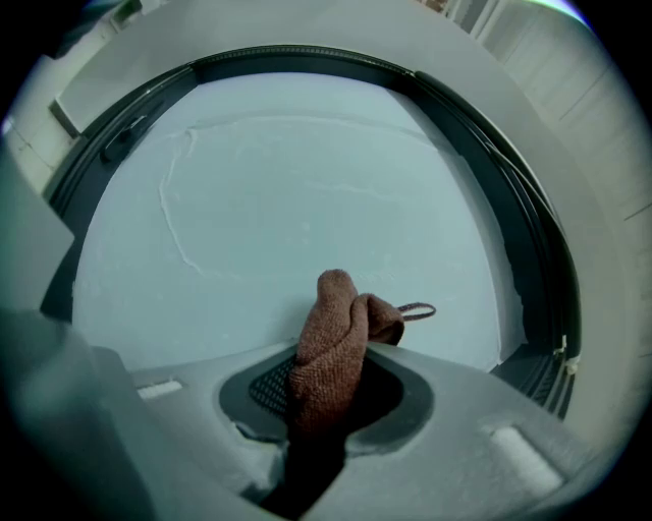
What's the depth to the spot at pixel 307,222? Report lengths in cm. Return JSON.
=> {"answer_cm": 13.6}
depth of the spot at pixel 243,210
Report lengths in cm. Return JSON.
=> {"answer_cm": 13.0}
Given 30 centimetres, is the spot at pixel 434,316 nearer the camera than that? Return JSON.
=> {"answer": true}
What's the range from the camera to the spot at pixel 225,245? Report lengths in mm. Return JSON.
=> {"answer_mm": 117}
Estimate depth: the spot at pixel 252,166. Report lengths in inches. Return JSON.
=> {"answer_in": 5.8}
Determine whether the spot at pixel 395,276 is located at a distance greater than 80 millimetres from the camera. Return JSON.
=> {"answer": true}
